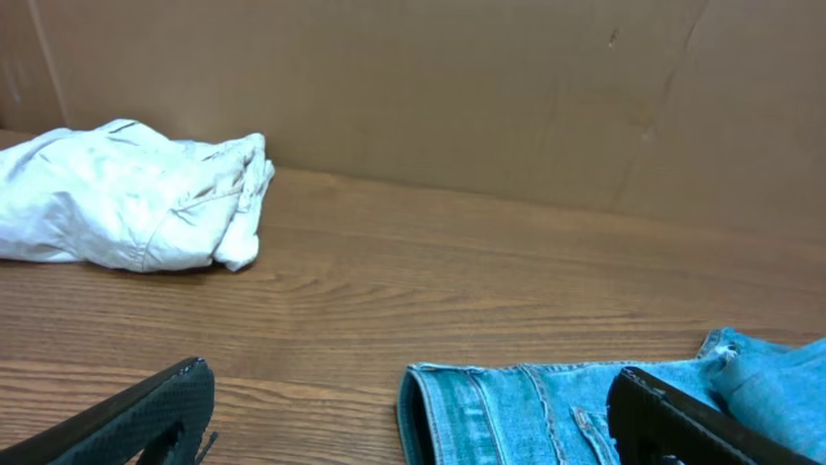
Pick the one closer to the gripper's fingertips: the pocket at (591, 421) or the cream-white garment at (127, 199)?
pocket

Quick check: is the end effector to the right of the jeans at (518, 413)? (yes/no)
No.

In which vertical direction within the image would the gripper move toward the jeans at (518, 413)?
down

If the gripper moves 300 mm straight forward, do its fingertips undershoot the position level with the jeans at (518, 413)? (yes/no)
No.

